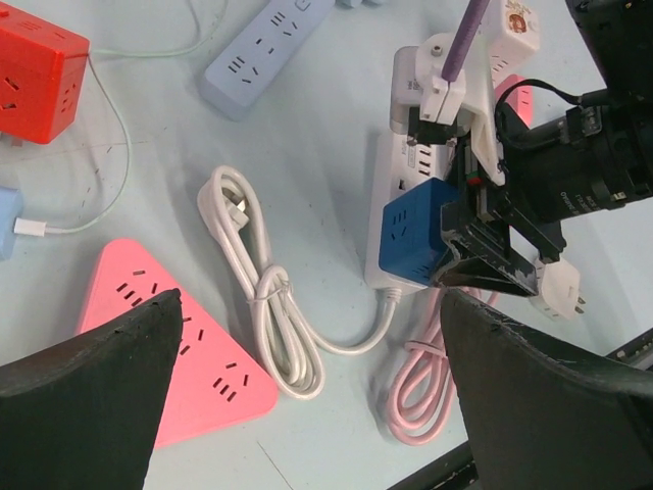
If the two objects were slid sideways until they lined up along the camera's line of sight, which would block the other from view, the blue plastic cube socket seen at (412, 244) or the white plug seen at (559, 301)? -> The blue plastic cube socket
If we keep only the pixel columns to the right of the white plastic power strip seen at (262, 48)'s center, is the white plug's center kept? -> Yes
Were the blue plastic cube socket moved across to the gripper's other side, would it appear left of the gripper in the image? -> Yes
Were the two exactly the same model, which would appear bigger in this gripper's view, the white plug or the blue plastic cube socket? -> The blue plastic cube socket
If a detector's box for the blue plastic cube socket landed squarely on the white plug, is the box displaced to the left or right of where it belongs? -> Right
